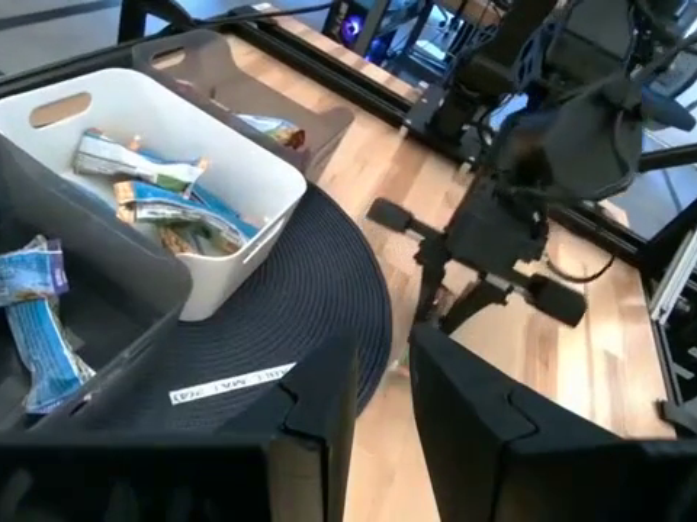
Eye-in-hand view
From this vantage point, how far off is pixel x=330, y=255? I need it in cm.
Roughly 46.2 centimeters.
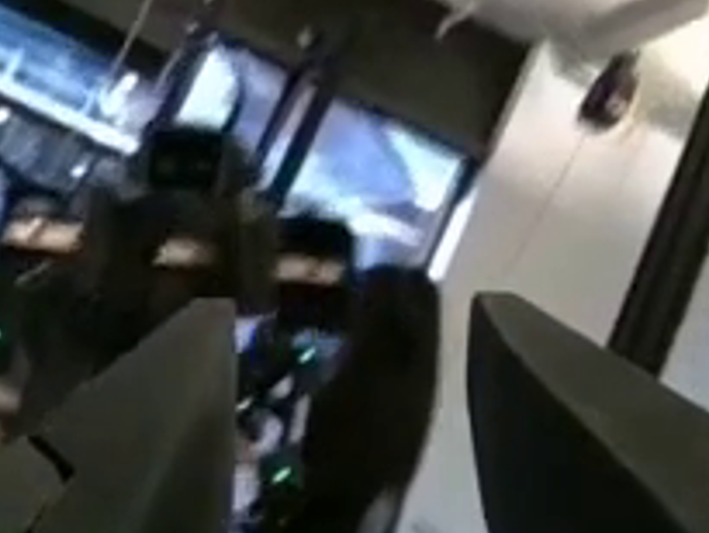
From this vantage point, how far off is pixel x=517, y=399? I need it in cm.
Roughly 9.2 centimeters.
